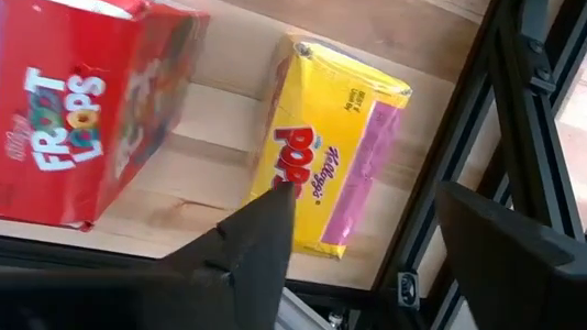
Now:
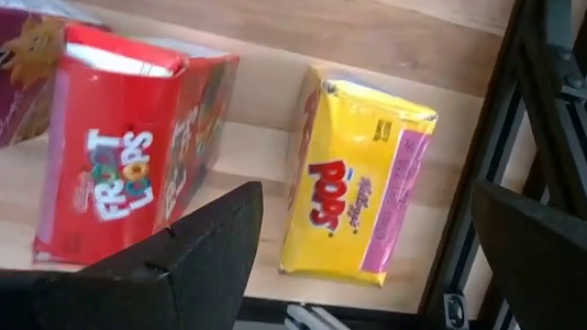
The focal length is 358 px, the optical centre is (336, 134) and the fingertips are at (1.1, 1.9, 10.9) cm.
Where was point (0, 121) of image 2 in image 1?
out of view
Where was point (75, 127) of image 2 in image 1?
[11, 62]
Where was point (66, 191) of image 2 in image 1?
out of view
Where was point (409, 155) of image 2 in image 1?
[379, 128]
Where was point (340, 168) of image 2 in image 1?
[307, 136]
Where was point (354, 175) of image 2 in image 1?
[321, 144]
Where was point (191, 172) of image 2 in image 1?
[149, 130]
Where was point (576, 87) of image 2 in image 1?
[544, 79]
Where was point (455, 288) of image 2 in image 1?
[410, 267]
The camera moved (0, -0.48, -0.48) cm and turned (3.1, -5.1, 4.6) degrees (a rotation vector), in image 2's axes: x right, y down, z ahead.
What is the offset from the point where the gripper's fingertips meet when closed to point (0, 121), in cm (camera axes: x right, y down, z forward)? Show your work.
In image 1: out of view, so can't triangulate
Estimated depth ≈ 16.7 cm
Right of the camera ≈ -15.9 cm
Down from the camera ≈ -0.6 cm
Offset = (right, down, depth) - fingertips = (-15.9, -0.6, 16.7) - (1.1, 1.9, 10.9) = (-17.0, -2.5, 5.8) cm
Between the fingers? no
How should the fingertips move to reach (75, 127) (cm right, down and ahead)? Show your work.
In image 1: (11, 62)
Lens distortion: small
With the camera's turn undone = (11, 62) rotated by (-3.1, 5.1, -4.6) degrees = (63, 109)
Disparity in y = 109 - 127 = -18 px
Pixels from centre = 109 - 134 = -25 px
Depth = (focal length · move down - pixels from centre · move ahead) / disparity = (358 · (-0.48) - (-25) · (-0.48)) / (-18) = (-171.84 - 12) / (-18) = -183.84 / (-18) = 10.2 cm
Right of the camera = (x - centre x) · depth / focal length = (75 - 336) · 10.2 / 358 = -7.4 cm
Down from the camera = (y - centre y) · depth / focal length = (127 - 134) · 10.2 / 358 = -0.2 cm
Offset = (right, down, depth) - fingertips = (-7.4, -0.2, 10.2) - (1.1, 1.9, 10.9) = (-8.5, -2.1, -0.7) cm
Between the fingers? no
